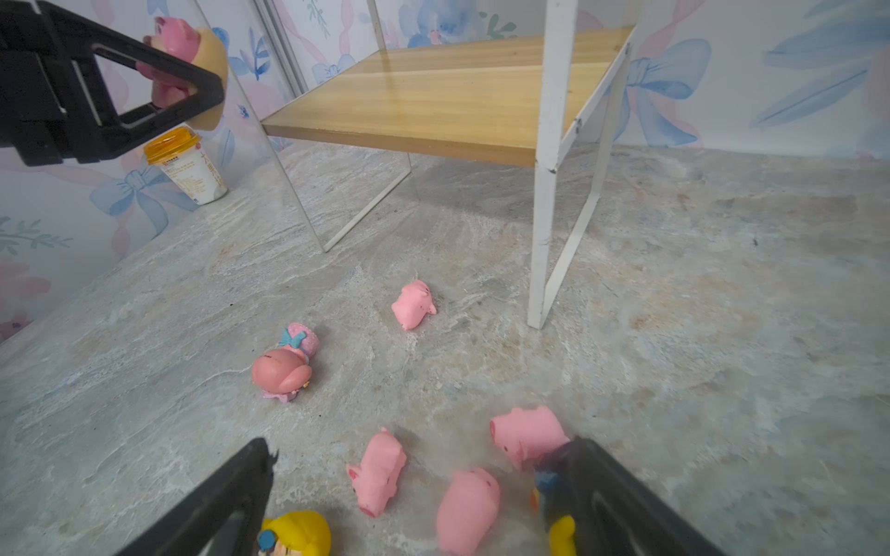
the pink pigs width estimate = 4 centimeters.
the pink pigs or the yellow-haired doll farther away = The pink pigs.
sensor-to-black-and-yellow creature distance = 16 centimeters.
